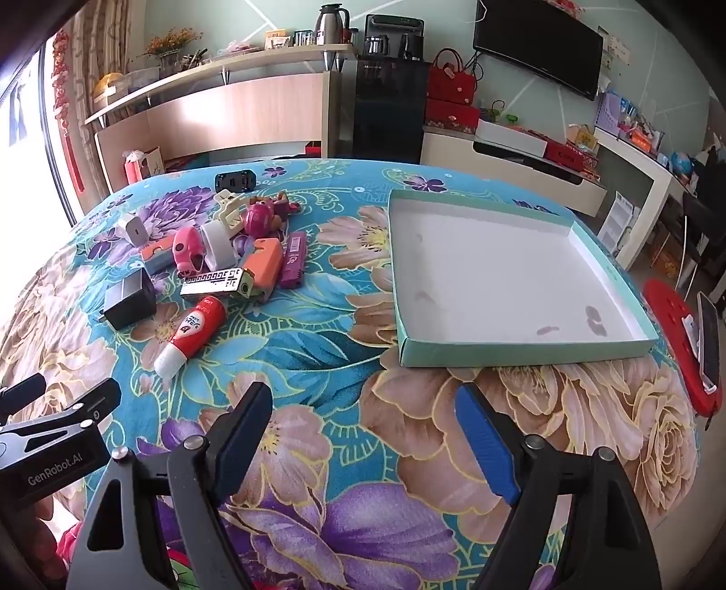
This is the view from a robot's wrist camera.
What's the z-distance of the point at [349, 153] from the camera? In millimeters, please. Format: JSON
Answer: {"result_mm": 1409}
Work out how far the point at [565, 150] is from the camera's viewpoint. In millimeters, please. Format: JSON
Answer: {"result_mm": 1133}
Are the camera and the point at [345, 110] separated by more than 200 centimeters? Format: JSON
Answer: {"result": false}
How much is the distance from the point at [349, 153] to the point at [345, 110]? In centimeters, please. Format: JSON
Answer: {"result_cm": 26.7}
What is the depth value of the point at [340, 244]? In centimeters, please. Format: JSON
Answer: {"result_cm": 28.5}
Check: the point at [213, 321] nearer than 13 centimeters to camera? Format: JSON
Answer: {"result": false}
